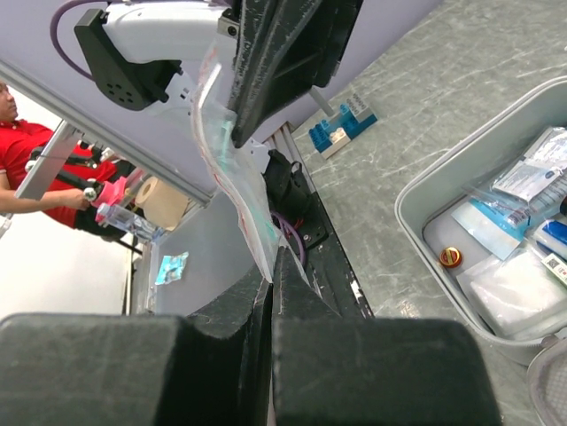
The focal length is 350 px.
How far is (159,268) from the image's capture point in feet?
3.136

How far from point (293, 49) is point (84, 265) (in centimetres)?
265.7

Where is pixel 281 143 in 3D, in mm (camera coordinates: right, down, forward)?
(-22, -168, 864)

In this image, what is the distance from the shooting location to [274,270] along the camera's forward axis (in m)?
0.112

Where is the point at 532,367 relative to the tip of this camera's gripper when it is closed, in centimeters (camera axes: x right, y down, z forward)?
(20.1, 10.8, 12.9)

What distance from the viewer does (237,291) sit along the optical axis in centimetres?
9.4

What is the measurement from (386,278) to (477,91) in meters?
0.335

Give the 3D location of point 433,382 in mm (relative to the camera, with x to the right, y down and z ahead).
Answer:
(12, 15, 30)

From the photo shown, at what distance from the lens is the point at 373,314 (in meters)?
0.485

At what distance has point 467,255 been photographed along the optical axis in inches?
16.94

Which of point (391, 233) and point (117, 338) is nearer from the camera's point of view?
point (117, 338)

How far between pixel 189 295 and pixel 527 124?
70.9cm

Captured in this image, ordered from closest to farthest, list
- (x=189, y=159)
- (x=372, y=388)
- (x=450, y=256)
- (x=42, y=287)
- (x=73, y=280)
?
(x=372, y=388), (x=450, y=256), (x=189, y=159), (x=42, y=287), (x=73, y=280)

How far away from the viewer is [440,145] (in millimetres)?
550

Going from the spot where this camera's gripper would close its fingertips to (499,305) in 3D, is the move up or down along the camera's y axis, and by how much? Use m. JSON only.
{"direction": "down", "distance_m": 0.082}

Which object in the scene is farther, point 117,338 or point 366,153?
point 366,153

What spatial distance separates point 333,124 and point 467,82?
248mm

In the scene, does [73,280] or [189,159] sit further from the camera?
[73,280]

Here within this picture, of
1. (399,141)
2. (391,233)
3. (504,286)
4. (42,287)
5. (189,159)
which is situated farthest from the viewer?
(42,287)

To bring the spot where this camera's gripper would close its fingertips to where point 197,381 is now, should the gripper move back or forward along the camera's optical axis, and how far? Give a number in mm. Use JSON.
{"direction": "back", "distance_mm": 109}

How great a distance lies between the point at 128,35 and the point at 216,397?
0.390 m

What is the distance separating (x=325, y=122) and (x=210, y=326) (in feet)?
2.250

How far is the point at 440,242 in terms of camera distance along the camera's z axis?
46.1 centimetres

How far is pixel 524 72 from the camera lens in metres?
0.515

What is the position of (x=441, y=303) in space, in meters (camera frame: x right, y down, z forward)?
(0.189, 0.115, 0.433)

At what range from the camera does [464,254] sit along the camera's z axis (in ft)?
1.419

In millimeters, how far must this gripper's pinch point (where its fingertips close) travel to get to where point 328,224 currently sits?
479
